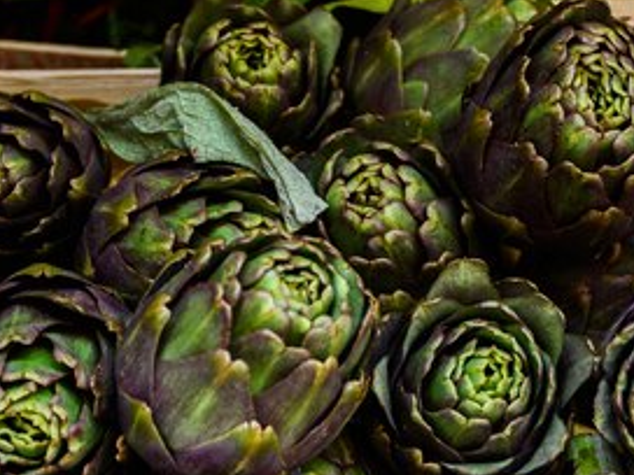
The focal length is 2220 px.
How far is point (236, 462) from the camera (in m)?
0.798
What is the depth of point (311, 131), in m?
0.908
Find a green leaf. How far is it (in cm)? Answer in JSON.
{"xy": [203, 140], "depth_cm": 87.8}
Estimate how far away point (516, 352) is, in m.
0.823
